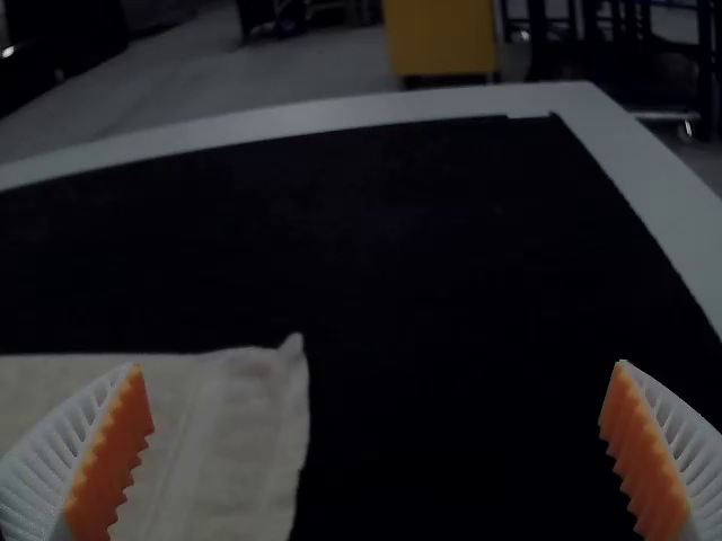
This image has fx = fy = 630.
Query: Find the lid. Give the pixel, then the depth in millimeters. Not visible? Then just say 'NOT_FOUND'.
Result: NOT_FOUND
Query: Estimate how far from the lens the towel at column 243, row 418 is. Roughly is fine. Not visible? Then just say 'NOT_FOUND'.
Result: Approx. 380 millimeters.
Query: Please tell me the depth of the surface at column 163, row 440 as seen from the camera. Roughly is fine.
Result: Approx. 369 millimeters.
